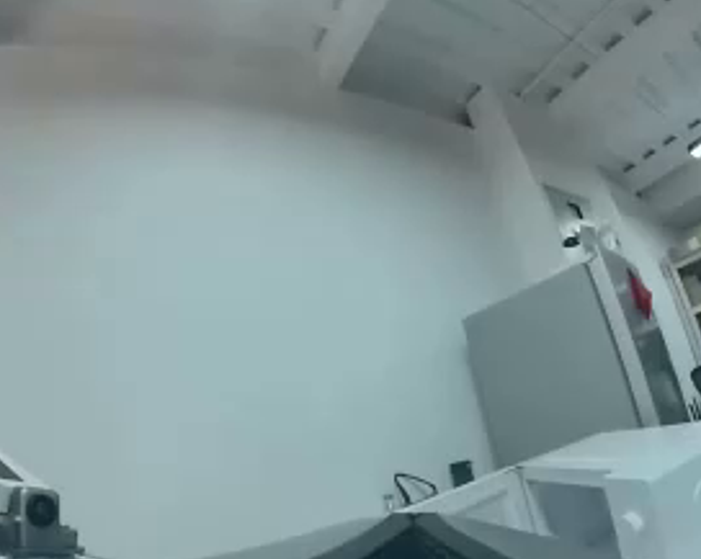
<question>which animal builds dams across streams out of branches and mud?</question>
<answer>Beavers build dams out of branches and mud.</answer>
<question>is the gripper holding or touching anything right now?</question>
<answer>nothing that can be seen</answer>
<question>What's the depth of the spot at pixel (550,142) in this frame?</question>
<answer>2.20m.</answer>
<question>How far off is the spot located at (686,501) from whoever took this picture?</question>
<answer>0.35m.</answer>
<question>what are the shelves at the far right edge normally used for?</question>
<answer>storing things</answer>
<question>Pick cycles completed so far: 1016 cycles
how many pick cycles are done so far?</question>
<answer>1016 cycles</answer>
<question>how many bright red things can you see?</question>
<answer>There is one bright red thing in view.</answer>
